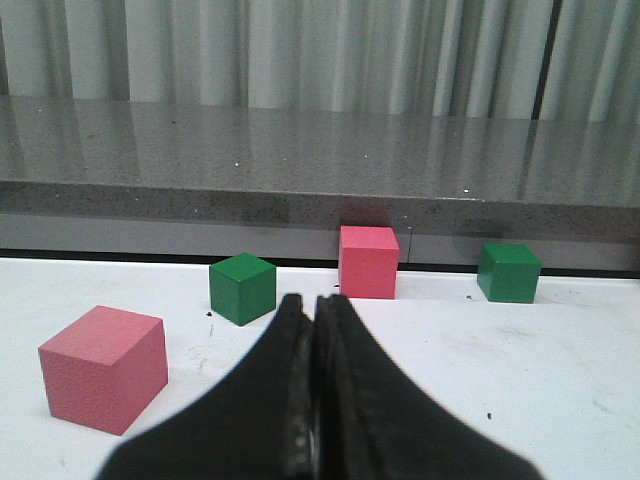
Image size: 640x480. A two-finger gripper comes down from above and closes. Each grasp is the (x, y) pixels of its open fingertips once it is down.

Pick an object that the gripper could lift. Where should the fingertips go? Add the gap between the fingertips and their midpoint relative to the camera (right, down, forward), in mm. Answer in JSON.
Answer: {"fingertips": [[206, 304], [280, 285]], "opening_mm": 79, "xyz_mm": [-76, 77, 491]}

